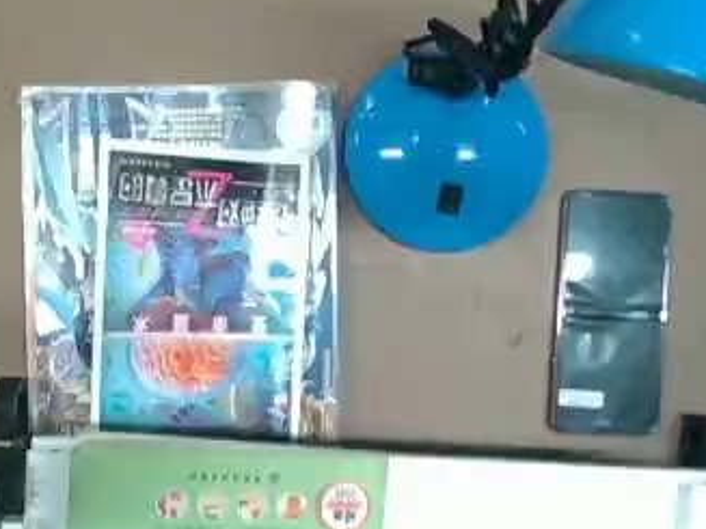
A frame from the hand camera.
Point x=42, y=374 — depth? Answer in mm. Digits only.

550

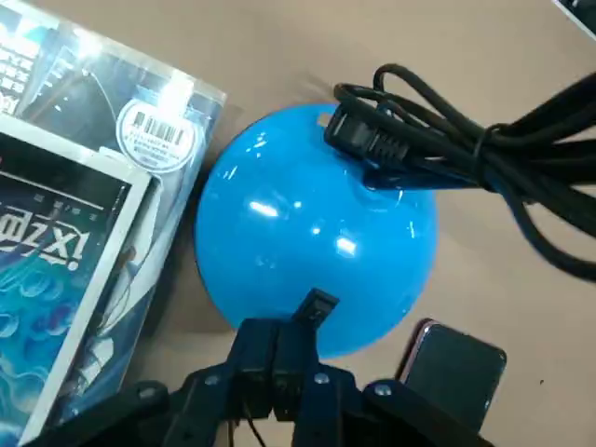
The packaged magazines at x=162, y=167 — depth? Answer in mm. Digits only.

167

